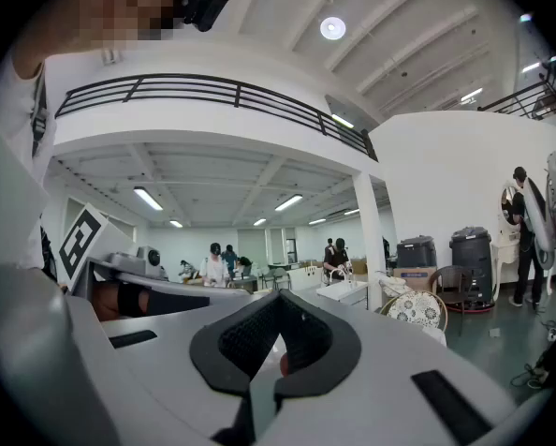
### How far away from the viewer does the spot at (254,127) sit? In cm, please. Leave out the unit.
135

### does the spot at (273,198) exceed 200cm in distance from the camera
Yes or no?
yes

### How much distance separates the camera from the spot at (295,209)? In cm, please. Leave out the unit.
496

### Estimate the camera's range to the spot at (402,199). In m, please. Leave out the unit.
2.21

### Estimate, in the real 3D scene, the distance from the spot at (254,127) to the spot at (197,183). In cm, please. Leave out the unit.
160

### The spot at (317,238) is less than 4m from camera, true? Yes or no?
no

